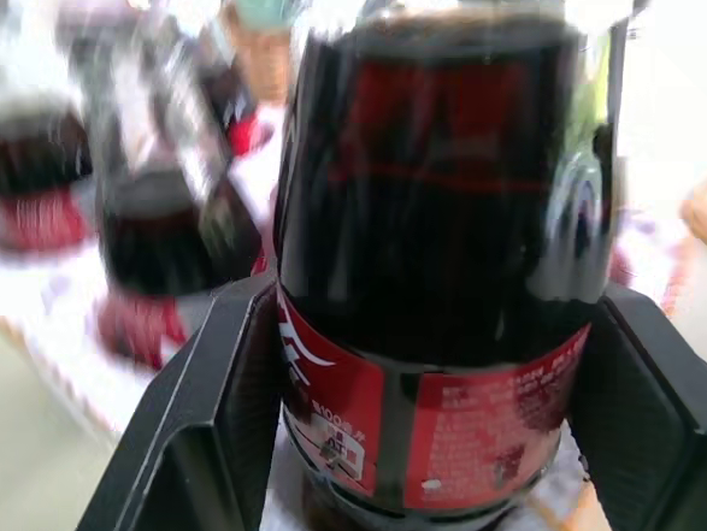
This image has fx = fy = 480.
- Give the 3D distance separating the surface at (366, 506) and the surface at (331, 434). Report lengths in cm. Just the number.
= 1.4
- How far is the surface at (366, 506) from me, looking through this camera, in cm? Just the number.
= 7.3
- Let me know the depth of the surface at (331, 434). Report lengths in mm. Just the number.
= 69
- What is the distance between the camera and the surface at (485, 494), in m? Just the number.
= 0.071
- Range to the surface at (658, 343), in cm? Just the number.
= 6.6
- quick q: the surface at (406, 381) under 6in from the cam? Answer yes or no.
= yes
